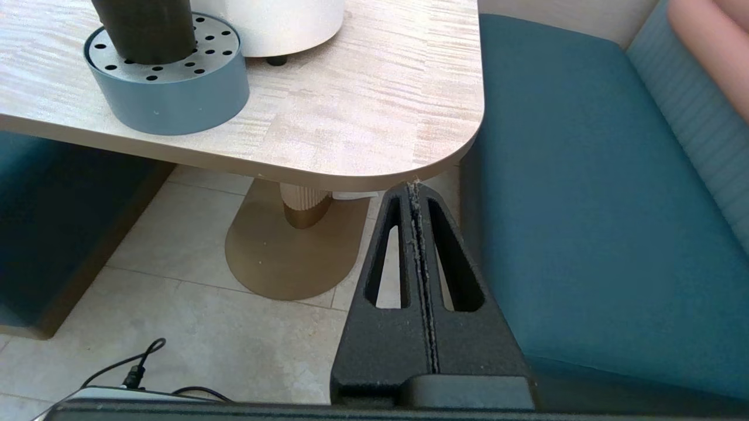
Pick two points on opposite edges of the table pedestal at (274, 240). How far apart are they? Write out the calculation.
Actual span ≈ 39.3 cm
Edges: (227, 232), (356, 254)
Span in the image = √((356 - 227)² + (254 - 232)²) = 131 px
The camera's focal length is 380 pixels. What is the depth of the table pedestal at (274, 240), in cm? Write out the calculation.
Distance = focal length · actual span / span in the image = 380 · 39.3 / 131 = 114.0 cm
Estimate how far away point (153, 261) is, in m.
1.06
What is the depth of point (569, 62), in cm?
106.3
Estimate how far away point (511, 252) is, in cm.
63.7
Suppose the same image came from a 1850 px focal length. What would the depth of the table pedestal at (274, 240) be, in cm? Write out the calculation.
Distance = focal length · actual span / span in the image = 1850 · 39.3 / 131 = 555.0 cm
